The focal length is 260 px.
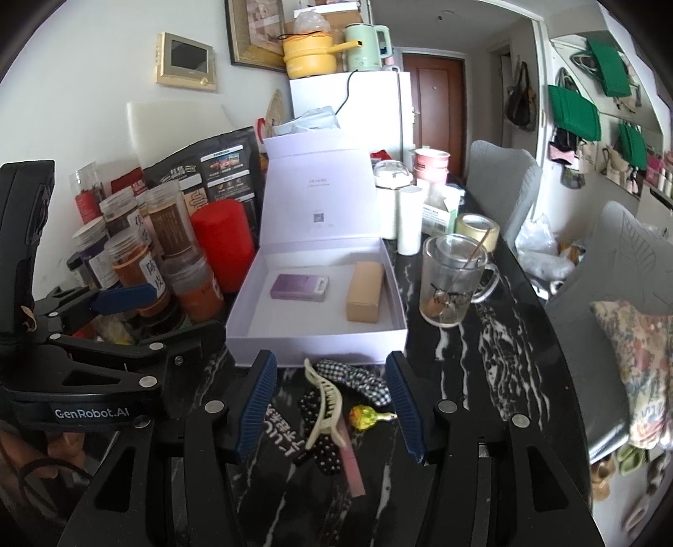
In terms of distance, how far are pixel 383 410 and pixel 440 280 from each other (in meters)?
0.167

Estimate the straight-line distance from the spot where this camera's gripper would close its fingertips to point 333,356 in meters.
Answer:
0.181

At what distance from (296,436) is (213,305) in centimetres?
25.0

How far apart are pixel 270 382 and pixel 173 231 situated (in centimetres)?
30.7

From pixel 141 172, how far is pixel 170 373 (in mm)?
508

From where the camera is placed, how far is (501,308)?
0.358 m

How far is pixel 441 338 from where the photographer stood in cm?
33.1

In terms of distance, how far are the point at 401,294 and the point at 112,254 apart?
0.426 meters

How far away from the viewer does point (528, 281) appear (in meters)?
0.401

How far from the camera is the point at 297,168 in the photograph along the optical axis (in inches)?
19.94

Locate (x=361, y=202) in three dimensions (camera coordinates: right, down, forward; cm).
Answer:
(5.7, -16.0, 46.6)

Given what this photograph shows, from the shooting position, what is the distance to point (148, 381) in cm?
7.1

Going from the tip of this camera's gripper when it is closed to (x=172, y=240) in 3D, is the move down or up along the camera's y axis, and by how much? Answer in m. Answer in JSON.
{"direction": "up", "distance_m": 0.104}

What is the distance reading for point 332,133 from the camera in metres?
0.475

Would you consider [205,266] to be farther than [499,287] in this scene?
No

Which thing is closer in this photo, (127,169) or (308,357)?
(308,357)

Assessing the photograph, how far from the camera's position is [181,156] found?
393 mm

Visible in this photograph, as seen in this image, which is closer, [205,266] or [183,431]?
[183,431]

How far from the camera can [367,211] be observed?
1.509 feet

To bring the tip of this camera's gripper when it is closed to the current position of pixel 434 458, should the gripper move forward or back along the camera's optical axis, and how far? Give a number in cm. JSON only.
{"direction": "back", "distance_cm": 6.6}

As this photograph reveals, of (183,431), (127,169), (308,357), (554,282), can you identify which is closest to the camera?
(183,431)

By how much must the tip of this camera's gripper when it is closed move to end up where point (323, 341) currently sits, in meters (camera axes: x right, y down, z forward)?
(-0.010, 0.025, 0.160)

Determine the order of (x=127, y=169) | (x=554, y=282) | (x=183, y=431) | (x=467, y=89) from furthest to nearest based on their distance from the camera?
1. (x=467, y=89)
2. (x=554, y=282)
3. (x=127, y=169)
4. (x=183, y=431)

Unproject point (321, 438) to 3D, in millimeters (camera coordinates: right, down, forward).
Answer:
(-9, 147, 222)

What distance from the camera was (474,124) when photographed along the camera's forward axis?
2568mm

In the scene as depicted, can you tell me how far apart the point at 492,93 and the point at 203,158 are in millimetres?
3325

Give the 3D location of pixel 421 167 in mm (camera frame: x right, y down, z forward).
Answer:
(210, -278, 532)
